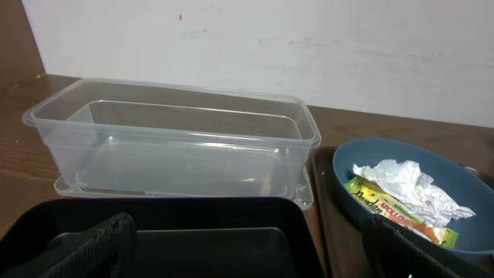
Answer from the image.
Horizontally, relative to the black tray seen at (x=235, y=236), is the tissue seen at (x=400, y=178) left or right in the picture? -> right
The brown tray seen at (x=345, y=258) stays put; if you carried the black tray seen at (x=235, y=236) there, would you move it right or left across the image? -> right
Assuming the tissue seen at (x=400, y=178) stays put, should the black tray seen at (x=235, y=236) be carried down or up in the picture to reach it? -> up
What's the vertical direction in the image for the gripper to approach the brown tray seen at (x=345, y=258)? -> down
